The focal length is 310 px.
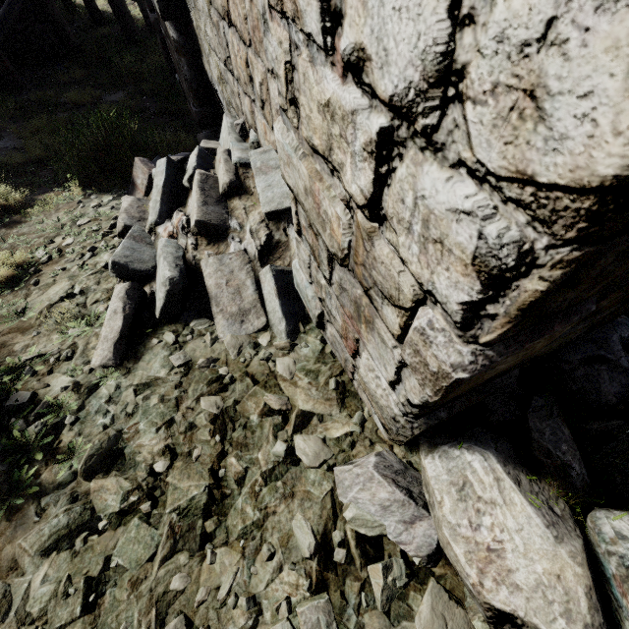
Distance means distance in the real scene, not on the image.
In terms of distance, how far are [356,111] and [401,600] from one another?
5.96 feet

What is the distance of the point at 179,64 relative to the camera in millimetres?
4379

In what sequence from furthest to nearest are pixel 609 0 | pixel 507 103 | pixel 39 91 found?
pixel 39 91 → pixel 507 103 → pixel 609 0

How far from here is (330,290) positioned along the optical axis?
169 cm

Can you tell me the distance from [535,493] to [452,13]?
1.58 m

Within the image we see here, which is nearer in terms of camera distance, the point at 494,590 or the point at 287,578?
the point at 494,590

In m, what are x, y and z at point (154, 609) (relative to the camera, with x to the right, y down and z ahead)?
(-0.67, 1.25, 1.33)

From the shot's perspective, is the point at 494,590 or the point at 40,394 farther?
the point at 40,394

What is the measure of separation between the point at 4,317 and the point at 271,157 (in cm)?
263

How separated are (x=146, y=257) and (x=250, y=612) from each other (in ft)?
8.58

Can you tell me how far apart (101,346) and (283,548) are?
1.79 metres

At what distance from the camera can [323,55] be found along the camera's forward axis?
864mm

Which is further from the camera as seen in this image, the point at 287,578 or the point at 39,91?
the point at 39,91

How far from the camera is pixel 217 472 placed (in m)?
1.70

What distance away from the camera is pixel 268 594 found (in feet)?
4.42

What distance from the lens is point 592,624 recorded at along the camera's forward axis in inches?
40.1

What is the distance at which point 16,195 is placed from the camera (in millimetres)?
4020

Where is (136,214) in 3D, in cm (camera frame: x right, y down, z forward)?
(-191, -107, 336)

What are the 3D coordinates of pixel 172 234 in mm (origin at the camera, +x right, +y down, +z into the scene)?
(-1309, -738, 2898)

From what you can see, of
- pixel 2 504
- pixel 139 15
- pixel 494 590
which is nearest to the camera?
pixel 494 590

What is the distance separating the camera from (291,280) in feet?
8.29

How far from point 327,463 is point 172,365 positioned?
1.26 metres

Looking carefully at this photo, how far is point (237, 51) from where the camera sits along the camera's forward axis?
2750 millimetres
